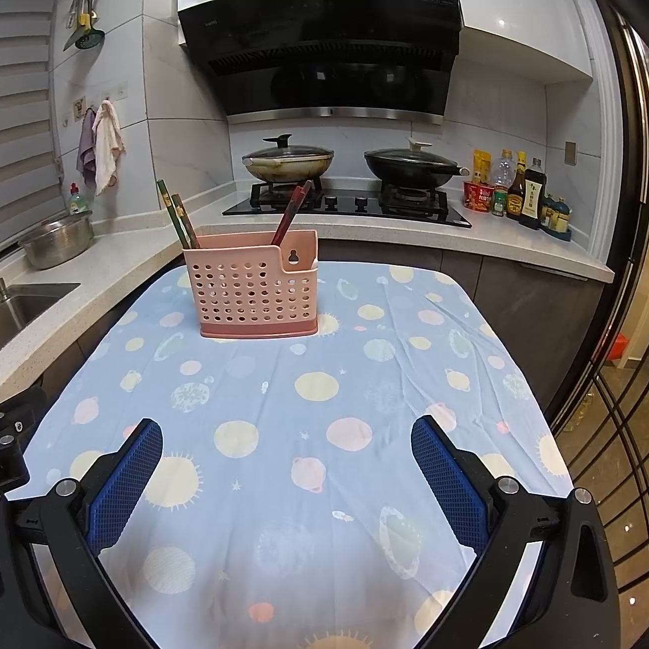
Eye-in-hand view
(1) Check whether the pink perforated utensil holder near (250, 287) measures more than 3.2 inches from side to side. Answer yes or no.
Solution: yes
(2) please estimate depth for the pink perforated utensil holder near (250, 287)
Solution: 16.6 inches
